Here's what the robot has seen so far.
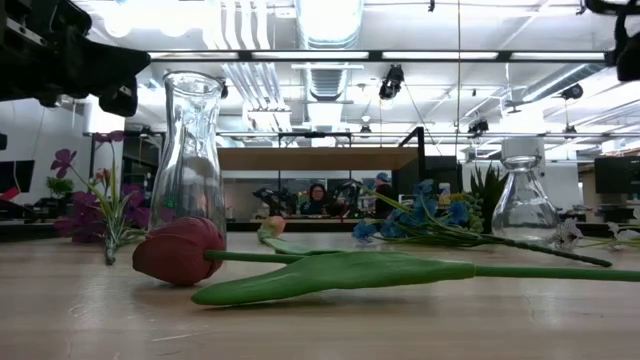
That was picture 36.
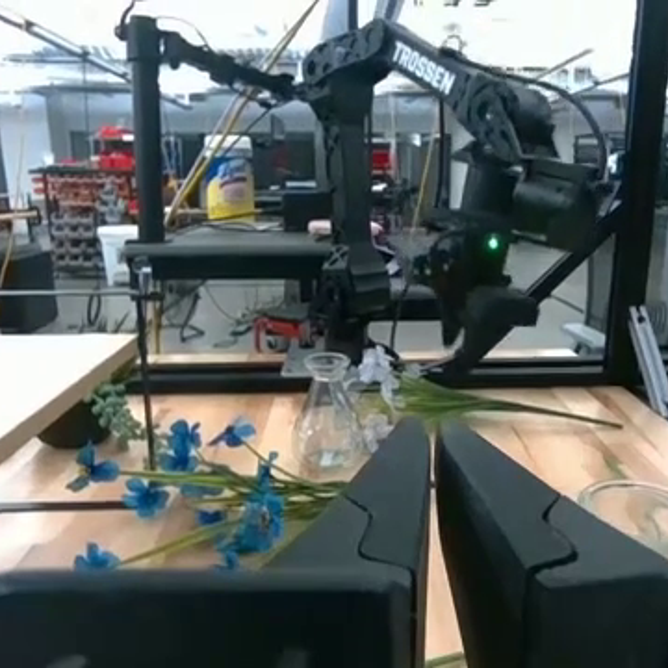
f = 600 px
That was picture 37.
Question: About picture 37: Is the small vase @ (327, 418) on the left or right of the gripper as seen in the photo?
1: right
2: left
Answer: 2

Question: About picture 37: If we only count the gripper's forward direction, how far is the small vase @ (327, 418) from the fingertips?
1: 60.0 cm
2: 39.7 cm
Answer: 2

